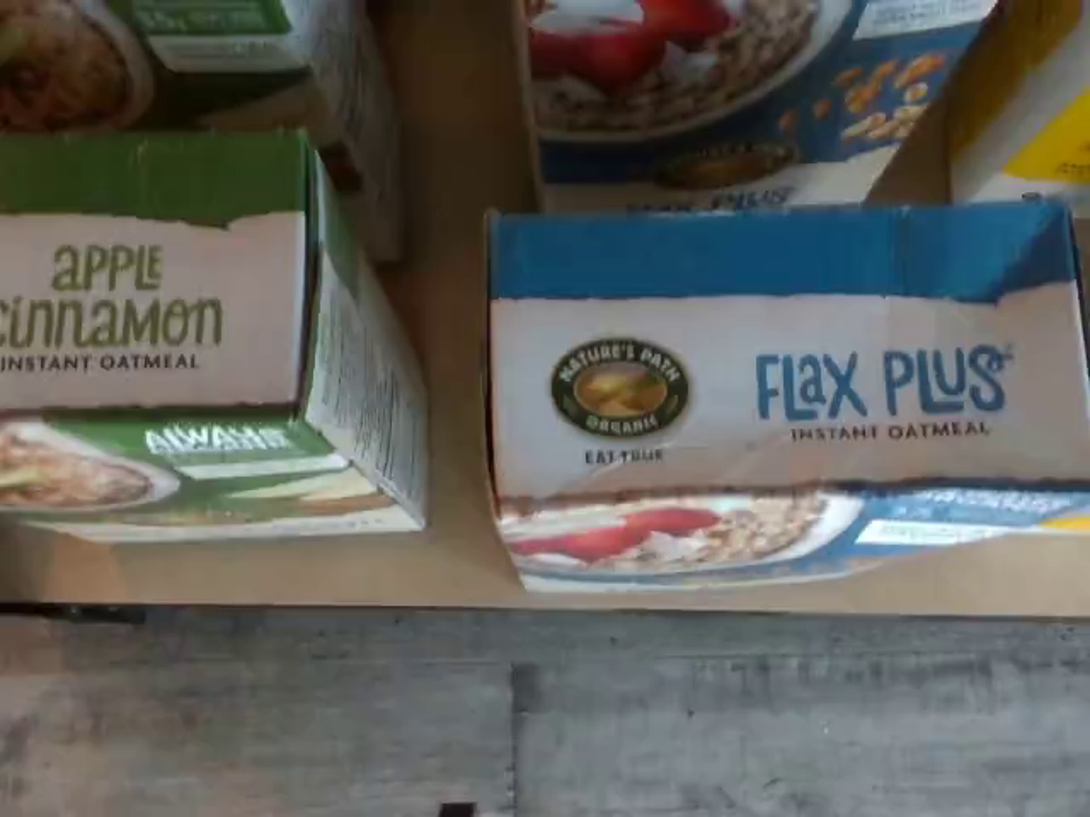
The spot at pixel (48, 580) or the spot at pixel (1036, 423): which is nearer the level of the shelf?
spot at pixel (48, 580)

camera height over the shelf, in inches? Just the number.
16.0

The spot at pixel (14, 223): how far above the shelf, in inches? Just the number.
7.8

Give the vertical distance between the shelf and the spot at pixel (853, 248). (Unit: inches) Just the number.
7.8

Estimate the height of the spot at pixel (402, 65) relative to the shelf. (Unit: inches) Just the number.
0.0

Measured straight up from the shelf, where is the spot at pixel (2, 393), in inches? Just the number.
8.0

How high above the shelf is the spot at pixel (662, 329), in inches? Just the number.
7.8

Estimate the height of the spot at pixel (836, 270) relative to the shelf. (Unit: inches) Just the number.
7.8

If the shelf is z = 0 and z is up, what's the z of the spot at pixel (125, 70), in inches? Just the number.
5.7

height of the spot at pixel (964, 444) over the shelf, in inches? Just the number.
7.8

